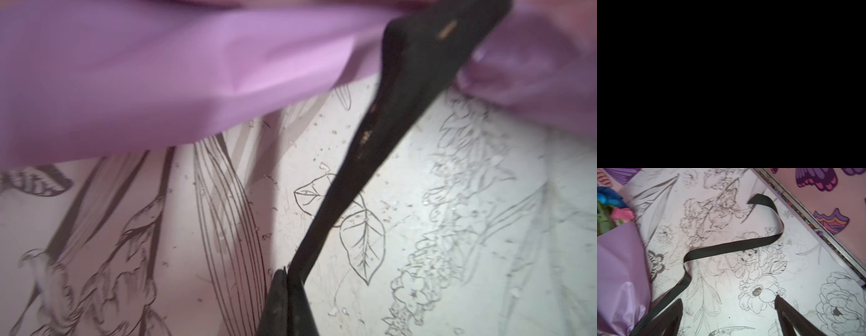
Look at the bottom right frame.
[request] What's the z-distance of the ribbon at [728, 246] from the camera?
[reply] 24.0 centimetres
